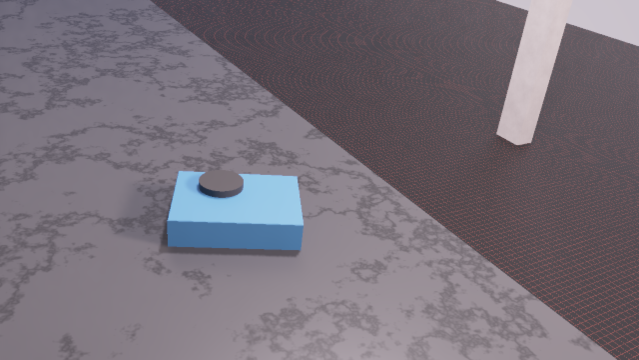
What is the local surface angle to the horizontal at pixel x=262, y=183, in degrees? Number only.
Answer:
0
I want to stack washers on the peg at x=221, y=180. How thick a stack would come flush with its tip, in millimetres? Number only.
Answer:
6
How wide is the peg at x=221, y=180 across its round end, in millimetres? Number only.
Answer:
36
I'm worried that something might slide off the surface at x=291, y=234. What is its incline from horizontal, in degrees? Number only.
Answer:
90
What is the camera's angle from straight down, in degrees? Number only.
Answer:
62
